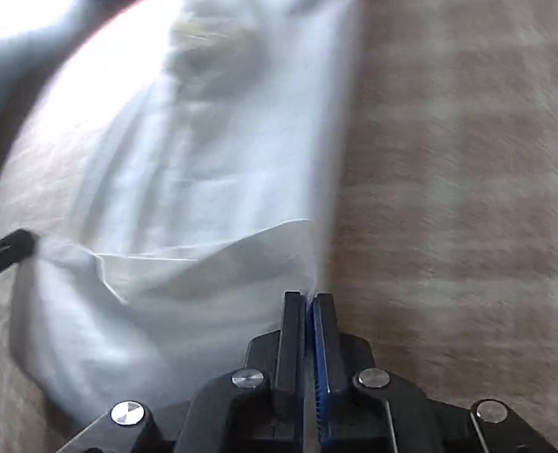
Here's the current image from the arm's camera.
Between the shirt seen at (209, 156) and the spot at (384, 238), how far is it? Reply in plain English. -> Between the spot at (384, 238) and the shirt seen at (209, 156), the distance is 10.6cm.
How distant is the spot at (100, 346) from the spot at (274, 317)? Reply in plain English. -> The vector from the spot at (274, 317) to the spot at (100, 346) has a length of 9.8cm.
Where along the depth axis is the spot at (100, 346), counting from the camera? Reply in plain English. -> The depth of the spot at (100, 346) is 17.3cm.
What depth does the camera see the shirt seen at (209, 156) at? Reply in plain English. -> The picture puts the shirt seen at (209, 156) at a depth of 20.1cm.
